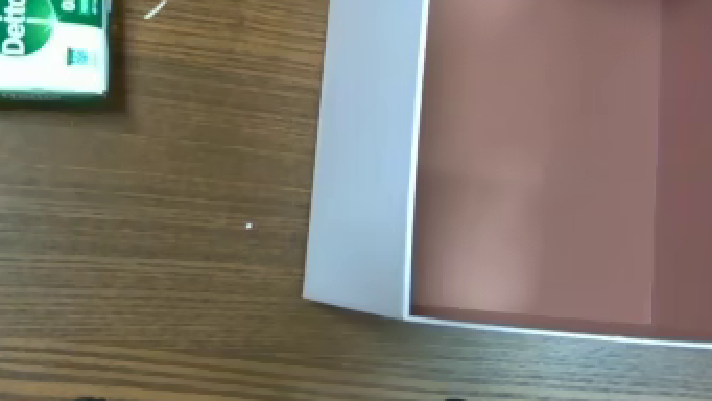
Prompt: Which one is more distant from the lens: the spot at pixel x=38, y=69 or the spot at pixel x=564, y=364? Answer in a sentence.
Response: Between the spot at pixel x=564, y=364 and the spot at pixel x=38, y=69, the one that lies farther from the camera is the spot at pixel x=564, y=364.

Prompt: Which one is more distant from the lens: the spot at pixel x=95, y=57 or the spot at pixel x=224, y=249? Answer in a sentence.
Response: Between the spot at pixel x=224, y=249 and the spot at pixel x=95, y=57, the one that lies farther from the camera is the spot at pixel x=224, y=249.

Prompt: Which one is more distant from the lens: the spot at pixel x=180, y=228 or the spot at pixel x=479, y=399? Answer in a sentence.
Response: Between the spot at pixel x=479, y=399 and the spot at pixel x=180, y=228, the one that lies farther from the camera is the spot at pixel x=479, y=399.

